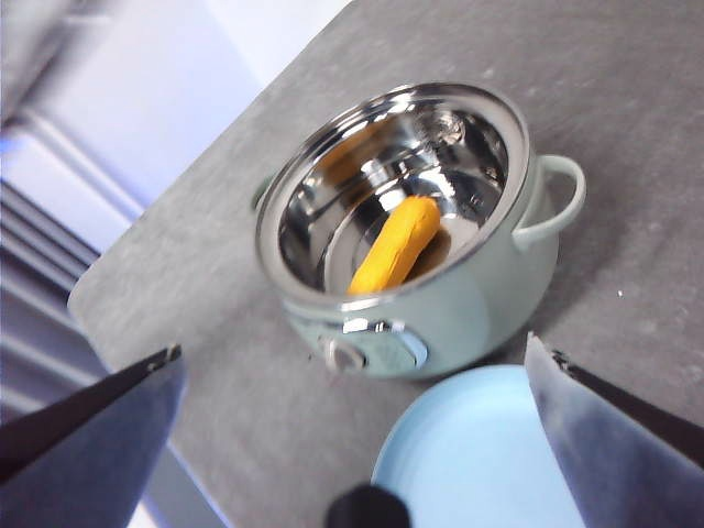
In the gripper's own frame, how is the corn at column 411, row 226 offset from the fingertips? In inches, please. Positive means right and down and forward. 1.8, 2.1, 11.7
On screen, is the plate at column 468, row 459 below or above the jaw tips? below
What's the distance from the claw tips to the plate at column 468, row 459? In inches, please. 10.9
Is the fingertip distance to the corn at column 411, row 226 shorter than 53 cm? yes
